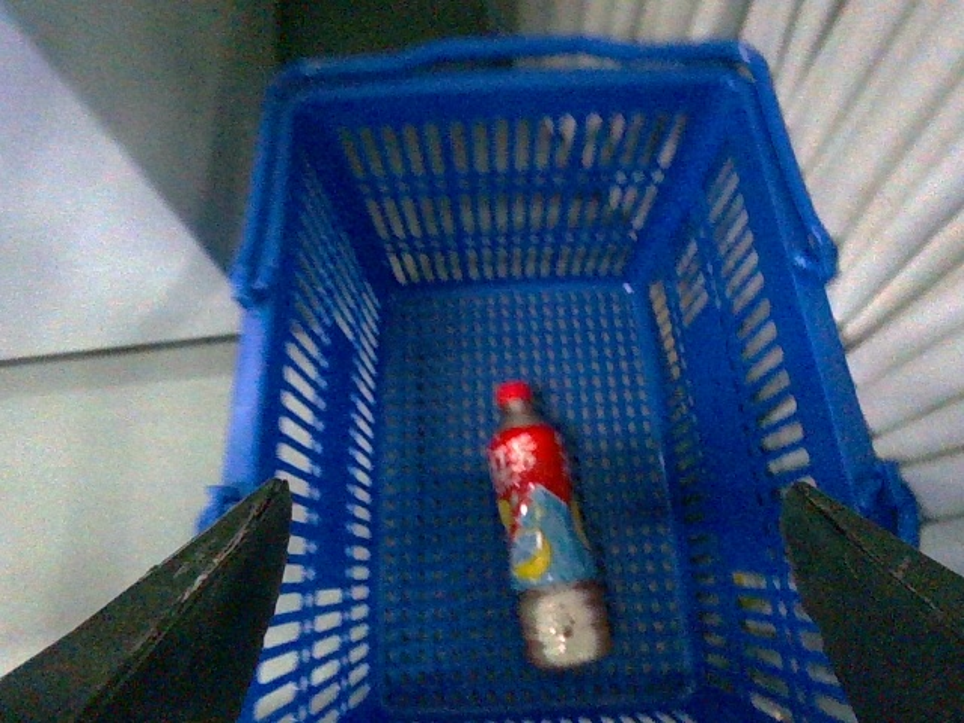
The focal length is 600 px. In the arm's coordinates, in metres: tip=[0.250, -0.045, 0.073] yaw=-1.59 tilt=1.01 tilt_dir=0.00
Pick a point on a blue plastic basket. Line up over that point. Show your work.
Blue plastic basket: pixel (723, 347)
Going straight down, the gripper lands at: (504, 644)
Gap right in the image ≈ 0.153 m
Gap up in the image ≈ 0.182 m
Image right, in the arm's axes = (cos(yaw), sin(yaw)) = (cos(-1.59), sin(-1.59)) = (-0.019, -1.000)
Image up, in the arm's axes = (-sin(yaw), cos(yaw)) = (1.000, -0.019)
Move = gap right * image right + gap up * image up = 0.153 * (-0.019, -1.000) + 0.182 * (1.000, -0.019) = (0.179, -0.156) m
New position = tip + move = (0.250, -0.045) + (0.179, -0.156) = (0.429, -0.201) m
Length of the move = sqrt(0.179^2 + (-0.156)^2) = 0.237 m
Lined up before moving (within 0.02 m)? 0.237 >= 0.02, so no
